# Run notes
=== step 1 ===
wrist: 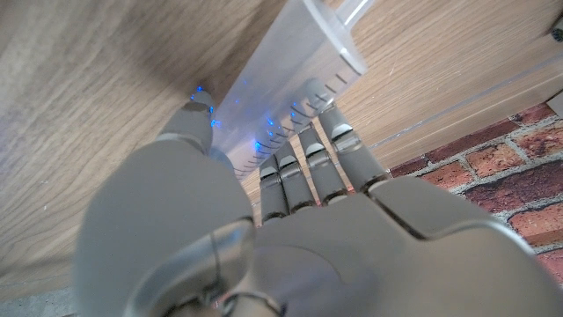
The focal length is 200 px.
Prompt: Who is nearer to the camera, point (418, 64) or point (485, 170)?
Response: Point (418, 64).

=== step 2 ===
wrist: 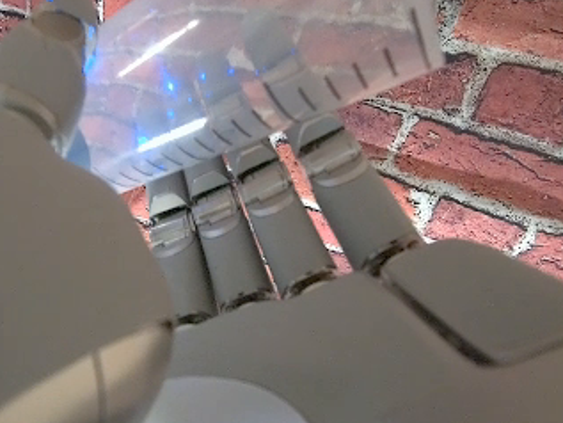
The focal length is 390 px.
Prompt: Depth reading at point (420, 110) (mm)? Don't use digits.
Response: Four hundred ninety-two millimetres.

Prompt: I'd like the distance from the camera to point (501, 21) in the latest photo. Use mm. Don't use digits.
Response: Four hundred sixty-nine millimetres.

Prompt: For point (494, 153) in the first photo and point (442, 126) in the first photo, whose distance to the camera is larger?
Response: Point (494, 153) in the first photo.

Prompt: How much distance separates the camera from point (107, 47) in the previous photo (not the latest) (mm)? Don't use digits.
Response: Ninety-four millimetres.

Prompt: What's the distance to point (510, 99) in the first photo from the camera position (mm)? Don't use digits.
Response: Three hundred fifty-five millimetres.

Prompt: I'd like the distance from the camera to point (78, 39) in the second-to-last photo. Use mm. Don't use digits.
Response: Eighty-eight millimetres.

